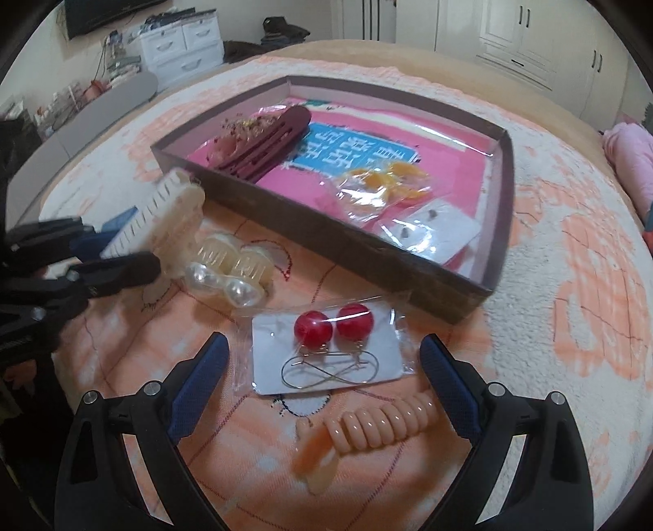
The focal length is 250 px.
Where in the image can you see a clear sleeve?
(326, 351)

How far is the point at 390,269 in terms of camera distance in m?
0.12

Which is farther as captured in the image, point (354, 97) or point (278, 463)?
point (354, 97)

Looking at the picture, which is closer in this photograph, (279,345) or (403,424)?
(403,424)

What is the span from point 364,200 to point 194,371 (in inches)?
5.26

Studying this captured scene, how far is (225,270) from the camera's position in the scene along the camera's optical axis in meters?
0.11

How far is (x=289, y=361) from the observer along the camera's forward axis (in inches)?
4.23

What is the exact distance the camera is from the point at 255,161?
194mm

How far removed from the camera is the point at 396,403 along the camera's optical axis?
9.1 cm

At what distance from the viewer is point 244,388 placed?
10.4 cm

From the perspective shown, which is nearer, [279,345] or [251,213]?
[279,345]

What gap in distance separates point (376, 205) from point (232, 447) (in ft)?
0.51

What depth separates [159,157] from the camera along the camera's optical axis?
0.19m

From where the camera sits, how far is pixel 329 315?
0.12 meters

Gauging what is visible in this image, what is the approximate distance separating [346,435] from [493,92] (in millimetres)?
807

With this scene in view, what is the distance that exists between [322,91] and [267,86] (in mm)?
76

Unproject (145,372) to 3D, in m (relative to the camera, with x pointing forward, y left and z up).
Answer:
(0.104, 0.099, -0.058)

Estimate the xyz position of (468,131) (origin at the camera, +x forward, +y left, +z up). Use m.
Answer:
(0.214, -0.160, 0.152)
